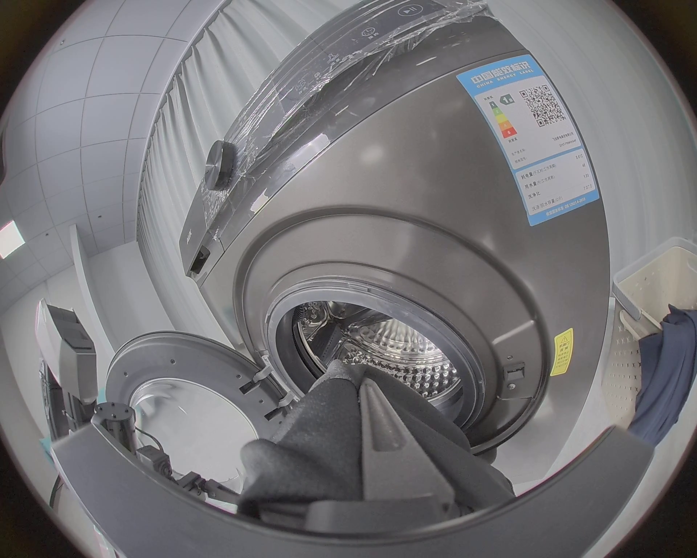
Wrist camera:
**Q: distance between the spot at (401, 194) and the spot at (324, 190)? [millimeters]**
61 mm.

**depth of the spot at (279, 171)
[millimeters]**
149 mm.

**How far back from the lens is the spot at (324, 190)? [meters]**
0.143 m.

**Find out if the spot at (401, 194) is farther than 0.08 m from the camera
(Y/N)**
Y.

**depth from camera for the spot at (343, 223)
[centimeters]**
15.3 cm.

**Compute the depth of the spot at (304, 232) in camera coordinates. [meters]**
0.175 m.

